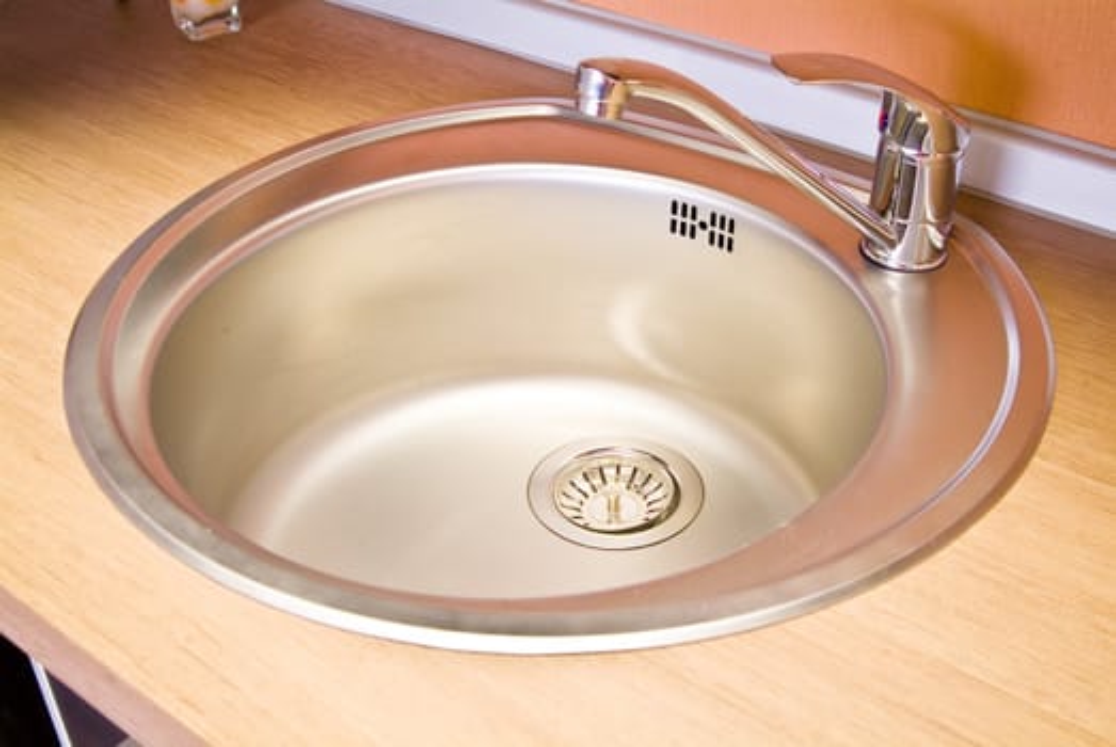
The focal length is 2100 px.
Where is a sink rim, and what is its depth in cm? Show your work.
Pixel: (602, 605)
Edge pixels: (73, 434), (1021, 468)
Size in pixels = √((1021 − 73)² + (468 − 434)²) = 949 px
Actual size ≈ 44.2 cm
Depth = focal length × actual size ÷ size in pixels = 2100 × 44.2 ÷ 949 = 97.8 cm
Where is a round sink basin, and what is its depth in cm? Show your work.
Pixel: (545, 385)
Edge pixels: (67, 368), (1048, 402)
Size in pixels = √((1048 − 67)² + (402 − 368)²) = 982 px
Actual size ≈ 58.9 cm
Depth = focal length × actual size ÷ size in pixels = 2100 × 58.9 ÷ 982 = 126.0 cm
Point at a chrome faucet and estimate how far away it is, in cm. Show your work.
Pixel: (897, 161)
Edge pixels: (581, 62), (957, 191)
Size in pixels = √((957 − 581)² + (191 − 62)²) = 398 px
Actual size ≈ 21.4 cm
Depth = focal length × actual size ÷ size in pixels = 2100 × 21.4 ÷ 398 = 112.9 cm
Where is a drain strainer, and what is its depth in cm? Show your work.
Pixel: (615, 494)
Edge pixels: (528, 491), (703, 494)
Size in pixels = √((703 − 528)² + (494 − 491)²) = 175 px
Actual size ≈ 10.6 cm
Depth = focal length × actual size ÷ size in pixels = 2100 × 10.6 ÷ 175 = 127.2 cm
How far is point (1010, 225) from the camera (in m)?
1.221
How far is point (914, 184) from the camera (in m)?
1.143
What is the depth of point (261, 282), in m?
1.262
